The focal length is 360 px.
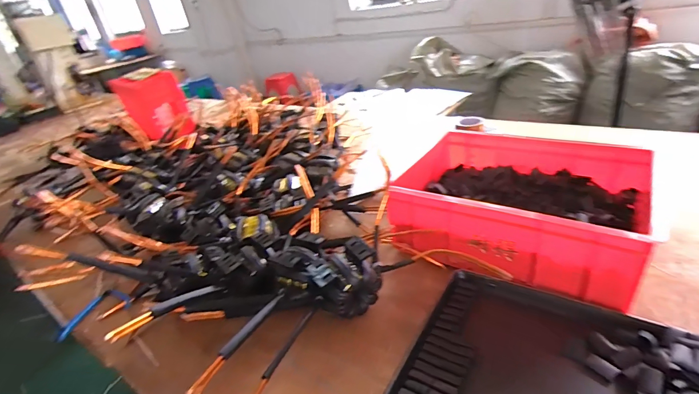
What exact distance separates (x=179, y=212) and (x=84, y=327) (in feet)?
0.906

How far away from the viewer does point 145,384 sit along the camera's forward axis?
1.799ft

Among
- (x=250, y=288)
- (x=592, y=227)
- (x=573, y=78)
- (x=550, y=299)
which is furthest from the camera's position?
(x=573, y=78)

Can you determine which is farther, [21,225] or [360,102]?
[360,102]

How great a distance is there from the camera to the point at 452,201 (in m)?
0.595

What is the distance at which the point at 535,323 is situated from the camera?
1.724 ft

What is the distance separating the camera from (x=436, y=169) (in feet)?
2.670

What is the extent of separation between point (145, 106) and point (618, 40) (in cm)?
198.1

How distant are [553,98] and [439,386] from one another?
2.212 m

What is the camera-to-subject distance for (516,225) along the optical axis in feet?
1.812

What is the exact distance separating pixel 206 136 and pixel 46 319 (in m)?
1.271

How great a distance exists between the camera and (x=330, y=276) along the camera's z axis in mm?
533

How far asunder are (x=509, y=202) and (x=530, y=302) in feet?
0.720

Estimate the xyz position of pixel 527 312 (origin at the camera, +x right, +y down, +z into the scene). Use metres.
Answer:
(0.270, 0.175, 0.542)

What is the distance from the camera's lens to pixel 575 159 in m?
0.690

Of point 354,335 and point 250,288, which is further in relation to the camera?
point 250,288

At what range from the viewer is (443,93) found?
5.635 ft

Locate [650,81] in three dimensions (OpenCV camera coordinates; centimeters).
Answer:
(141.1, -54.3, 167.0)

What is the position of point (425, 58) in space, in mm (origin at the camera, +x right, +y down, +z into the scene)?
(525, -950, 2451)

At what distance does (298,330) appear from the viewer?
51.7 centimetres

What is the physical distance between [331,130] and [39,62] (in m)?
2.117

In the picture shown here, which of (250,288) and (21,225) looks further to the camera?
(21,225)

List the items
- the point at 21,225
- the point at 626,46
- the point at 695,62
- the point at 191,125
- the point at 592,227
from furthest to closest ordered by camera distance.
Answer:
1. the point at 695,62
2. the point at 626,46
3. the point at 191,125
4. the point at 21,225
5. the point at 592,227
